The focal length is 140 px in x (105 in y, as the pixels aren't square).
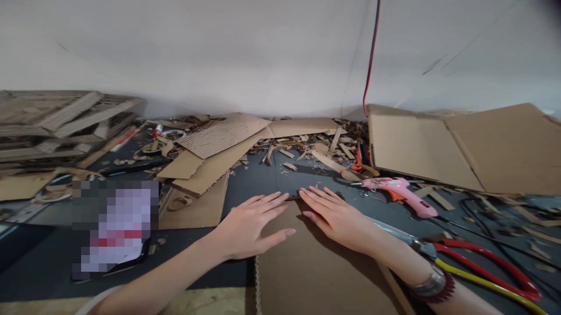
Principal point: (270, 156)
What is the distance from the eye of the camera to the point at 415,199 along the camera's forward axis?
0.277 meters

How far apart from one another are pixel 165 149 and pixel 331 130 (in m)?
0.508

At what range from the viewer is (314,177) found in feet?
1.093

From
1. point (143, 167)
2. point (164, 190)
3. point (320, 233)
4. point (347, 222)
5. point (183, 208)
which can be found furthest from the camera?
point (143, 167)

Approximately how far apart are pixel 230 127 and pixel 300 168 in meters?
0.280

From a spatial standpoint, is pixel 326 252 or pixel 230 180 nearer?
pixel 326 252

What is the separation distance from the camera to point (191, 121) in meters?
0.492

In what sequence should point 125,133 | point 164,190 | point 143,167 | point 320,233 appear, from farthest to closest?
point 125,133 → point 143,167 → point 164,190 → point 320,233

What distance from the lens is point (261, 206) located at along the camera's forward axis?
0.776ft

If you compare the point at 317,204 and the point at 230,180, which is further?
the point at 230,180

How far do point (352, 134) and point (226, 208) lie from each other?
48.5 centimetres

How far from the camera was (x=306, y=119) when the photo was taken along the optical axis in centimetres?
53.2

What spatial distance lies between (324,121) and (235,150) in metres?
0.370

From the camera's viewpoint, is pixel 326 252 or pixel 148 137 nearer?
pixel 326 252

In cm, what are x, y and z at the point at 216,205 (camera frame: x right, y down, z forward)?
(-10.6, 12.6, 27.0)

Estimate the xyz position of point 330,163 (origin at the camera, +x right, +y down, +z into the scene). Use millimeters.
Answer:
(138, 19, 325)

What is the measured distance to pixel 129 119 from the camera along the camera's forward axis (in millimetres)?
464

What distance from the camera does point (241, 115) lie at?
19.47 inches

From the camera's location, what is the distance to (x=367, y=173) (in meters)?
0.346

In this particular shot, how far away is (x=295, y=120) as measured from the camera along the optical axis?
51.4 cm

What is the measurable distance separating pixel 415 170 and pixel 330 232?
29.7 cm

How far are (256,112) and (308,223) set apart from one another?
48.0 centimetres

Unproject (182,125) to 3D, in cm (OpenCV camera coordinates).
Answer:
(-30.5, -14.2, 47.5)
